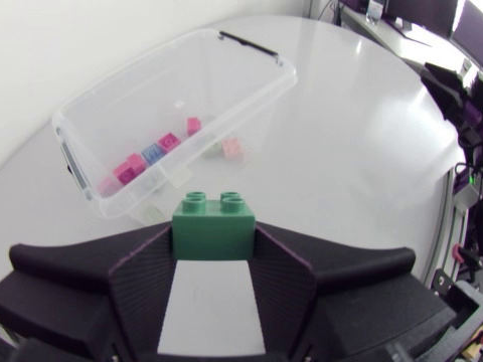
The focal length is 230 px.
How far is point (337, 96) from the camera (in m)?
0.479
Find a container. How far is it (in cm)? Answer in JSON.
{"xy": [211, 76], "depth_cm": 38.1}
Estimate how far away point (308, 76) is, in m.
0.522
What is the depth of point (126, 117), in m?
0.329
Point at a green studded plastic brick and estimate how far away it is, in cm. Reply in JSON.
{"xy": [213, 222], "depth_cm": 8.9}
